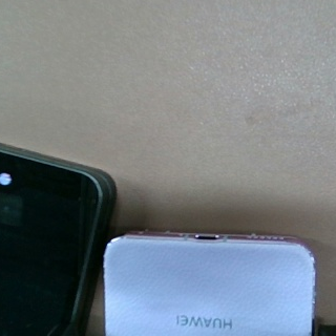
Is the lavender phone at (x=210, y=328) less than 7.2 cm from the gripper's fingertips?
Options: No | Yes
Yes
